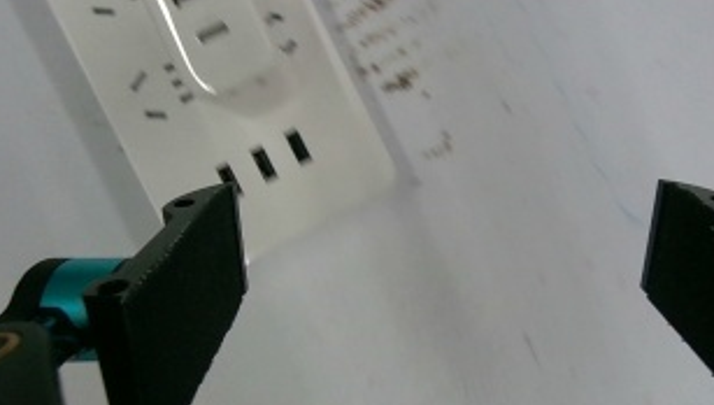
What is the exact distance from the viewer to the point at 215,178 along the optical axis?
0.188 m

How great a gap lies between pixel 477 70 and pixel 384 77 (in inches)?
1.61

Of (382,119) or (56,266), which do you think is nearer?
(56,266)

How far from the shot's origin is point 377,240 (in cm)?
21.9

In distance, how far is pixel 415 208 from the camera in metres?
0.218

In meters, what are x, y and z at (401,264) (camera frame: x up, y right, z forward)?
(-0.026, 0.019, 0.219)

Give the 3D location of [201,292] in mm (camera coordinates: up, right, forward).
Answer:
(-15, -26, 87)

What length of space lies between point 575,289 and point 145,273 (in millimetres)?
197

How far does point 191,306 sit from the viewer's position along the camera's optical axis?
83 mm

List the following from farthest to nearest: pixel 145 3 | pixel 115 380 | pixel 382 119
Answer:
pixel 382 119, pixel 145 3, pixel 115 380

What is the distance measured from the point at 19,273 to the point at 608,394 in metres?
0.257

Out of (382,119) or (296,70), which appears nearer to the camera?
(296,70)

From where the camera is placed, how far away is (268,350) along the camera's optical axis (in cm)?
22.1

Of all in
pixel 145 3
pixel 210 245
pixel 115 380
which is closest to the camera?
pixel 115 380

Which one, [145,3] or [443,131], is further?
[443,131]

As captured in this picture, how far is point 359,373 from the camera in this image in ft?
0.726

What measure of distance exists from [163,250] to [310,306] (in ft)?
0.487

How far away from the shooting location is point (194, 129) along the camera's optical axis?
0.188 meters

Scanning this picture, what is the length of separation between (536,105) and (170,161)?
0.496 ft

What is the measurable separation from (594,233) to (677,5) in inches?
4.33

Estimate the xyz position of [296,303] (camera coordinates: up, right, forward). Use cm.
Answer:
(-4.3, -2.5, 22.0)

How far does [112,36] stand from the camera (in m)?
0.187

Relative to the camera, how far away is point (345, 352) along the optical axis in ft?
0.725
